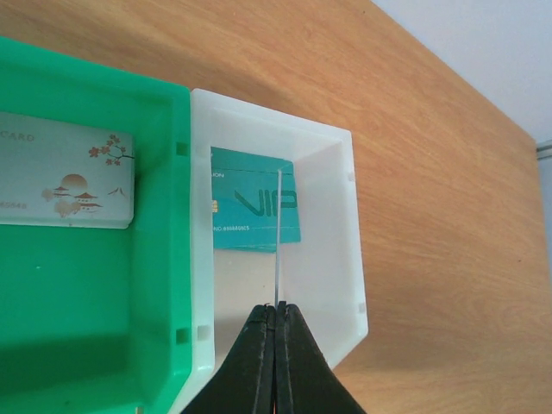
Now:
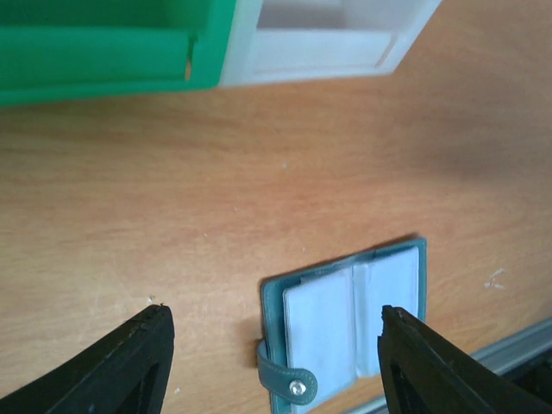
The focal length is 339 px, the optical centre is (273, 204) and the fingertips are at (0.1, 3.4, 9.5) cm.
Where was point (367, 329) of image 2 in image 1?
out of view
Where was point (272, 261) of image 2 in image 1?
out of view
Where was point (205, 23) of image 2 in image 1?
[152, 401]
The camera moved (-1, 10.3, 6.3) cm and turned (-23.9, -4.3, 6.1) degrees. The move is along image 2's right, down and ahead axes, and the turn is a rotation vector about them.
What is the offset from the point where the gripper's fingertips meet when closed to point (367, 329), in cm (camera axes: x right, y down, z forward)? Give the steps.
In image 1: out of view, so can't triangulate
Estimated depth ~ 26.2 cm
Right of the camera = (x - centre x) * depth / focal length = (367 - 273) * 26.2 / 339 = 7.3 cm
Down from the camera = (y - centre y) * depth / focal length = (329 - 204) * 26.2 / 339 = 9.7 cm
Offset = (right, down, depth) - fingertips = (7.3, 9.7, 26.2) - (0.1, 3.4, 9.5) = (7.2, 6.3, 16.7) cm
Is that point where the fingertips would close? no
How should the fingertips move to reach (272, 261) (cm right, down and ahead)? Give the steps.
In image 1: out of view, so can't triangulate
Estimated depth ~ 22.4 cm
Right of the camera = (x - centre x) * depth / focal length = (272 - 273) * 22.4 / 339 = -0.1 cm
Down from the camera = (y - centre y) * depth / focal length = (261 - 204) * 22.4 / 339 = 3.8 cm
Offset = (right, down, depth) - fingertips = (-0.1, 3.8, 22.4) - (0.1, 3.4, 9.5) = (-0.2, 0.4, 12.9) cm
Is that point where the fingertips would close? no
